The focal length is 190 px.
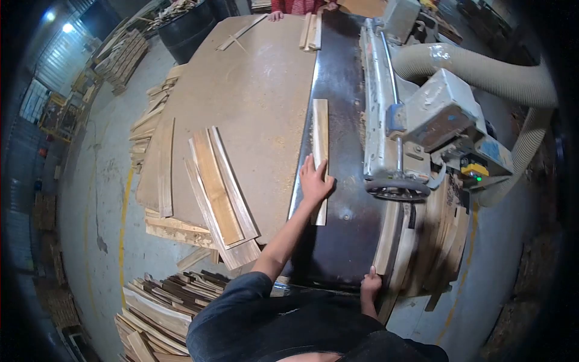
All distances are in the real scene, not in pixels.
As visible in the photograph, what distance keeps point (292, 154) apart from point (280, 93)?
1.004 ft

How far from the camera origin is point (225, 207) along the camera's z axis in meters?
0.648

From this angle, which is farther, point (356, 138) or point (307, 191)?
point (356, 138)

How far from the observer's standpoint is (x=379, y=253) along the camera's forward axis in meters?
0.581

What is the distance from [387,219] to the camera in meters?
0.609

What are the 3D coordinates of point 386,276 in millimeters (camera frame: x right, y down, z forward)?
(366, 344, 536)

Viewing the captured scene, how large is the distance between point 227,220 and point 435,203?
823 millimetres

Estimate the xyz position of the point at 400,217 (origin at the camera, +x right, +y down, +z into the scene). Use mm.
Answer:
(419, 129, 575)

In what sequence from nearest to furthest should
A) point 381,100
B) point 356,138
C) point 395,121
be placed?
point 395,121 → point 381,100 → point 356,138

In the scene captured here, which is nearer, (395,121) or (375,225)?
(395,121)

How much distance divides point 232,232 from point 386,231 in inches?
22.14

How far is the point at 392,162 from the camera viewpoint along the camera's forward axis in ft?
1.646

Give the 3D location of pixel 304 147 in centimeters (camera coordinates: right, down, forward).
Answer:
(7.0, -13.0, 69.7)

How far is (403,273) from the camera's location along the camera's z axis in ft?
1.713

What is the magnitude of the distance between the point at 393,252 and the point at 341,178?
346 millimetres

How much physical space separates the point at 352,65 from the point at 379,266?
0.920m

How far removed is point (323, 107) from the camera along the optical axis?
701 mm

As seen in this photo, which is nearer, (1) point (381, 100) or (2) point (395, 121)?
(2) point (395, 121)

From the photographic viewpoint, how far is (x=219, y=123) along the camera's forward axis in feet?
2.516

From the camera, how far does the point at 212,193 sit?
0.662 m

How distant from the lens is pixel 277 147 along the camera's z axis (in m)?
0.720

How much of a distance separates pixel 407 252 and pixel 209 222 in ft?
2.467

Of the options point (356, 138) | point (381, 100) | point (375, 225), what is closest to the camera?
point (381, 100)
